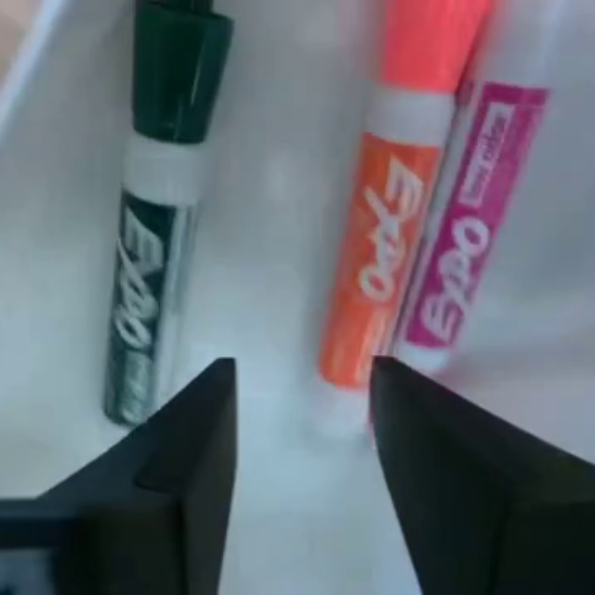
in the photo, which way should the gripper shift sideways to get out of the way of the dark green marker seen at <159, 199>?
Right.
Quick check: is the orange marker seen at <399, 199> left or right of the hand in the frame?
Right.
